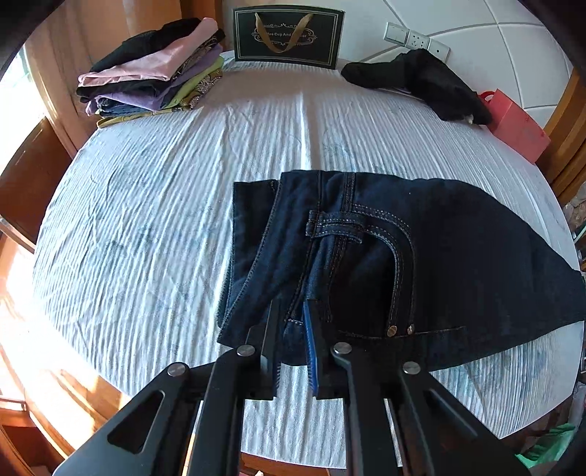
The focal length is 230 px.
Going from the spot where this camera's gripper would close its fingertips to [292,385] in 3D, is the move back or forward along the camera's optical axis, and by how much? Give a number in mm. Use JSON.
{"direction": "forward", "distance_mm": 32}

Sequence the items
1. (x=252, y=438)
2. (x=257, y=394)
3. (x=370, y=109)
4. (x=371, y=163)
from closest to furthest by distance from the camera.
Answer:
(x=257, y=394)
(x=252, y=438)
(x=371, y=163)
(x=370, y=109)

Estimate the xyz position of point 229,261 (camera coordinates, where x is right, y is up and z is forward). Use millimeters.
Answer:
(-56, -13, 205)

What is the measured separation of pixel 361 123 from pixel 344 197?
0.225 m

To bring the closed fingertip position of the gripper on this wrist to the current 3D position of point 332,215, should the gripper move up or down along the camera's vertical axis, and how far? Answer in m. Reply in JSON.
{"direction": "up", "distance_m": 0.060}

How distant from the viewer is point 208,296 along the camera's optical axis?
7.57 inches

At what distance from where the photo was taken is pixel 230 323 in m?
0.145

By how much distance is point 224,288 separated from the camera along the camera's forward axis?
196mm

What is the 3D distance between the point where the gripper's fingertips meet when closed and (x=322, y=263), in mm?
41

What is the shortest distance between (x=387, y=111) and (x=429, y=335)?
15.72 inches

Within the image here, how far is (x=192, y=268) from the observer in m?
0.202

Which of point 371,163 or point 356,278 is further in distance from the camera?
point 371,163

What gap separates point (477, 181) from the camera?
0.946 feet

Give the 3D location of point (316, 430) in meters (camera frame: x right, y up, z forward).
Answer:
(0.022, -0.153, 0.144)

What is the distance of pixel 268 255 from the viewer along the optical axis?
0.535 ft

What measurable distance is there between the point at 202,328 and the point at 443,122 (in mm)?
591

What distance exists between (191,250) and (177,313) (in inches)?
2.51

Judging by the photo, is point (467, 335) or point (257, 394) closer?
point (257, 394)

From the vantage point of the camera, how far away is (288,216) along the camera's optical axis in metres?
0.177

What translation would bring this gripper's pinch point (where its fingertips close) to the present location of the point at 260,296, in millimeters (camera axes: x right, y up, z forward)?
(-19, 2, 18)

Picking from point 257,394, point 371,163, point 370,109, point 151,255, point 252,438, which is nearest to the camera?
point 257,394

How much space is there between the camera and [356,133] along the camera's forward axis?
0.306 metres

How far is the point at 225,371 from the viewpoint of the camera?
0.210 ft

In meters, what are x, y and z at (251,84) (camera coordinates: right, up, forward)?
(-0.079, 0.339, 0.372)

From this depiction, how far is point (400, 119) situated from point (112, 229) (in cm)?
49.8

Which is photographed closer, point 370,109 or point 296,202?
point 296,202

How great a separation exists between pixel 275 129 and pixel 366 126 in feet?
0.493
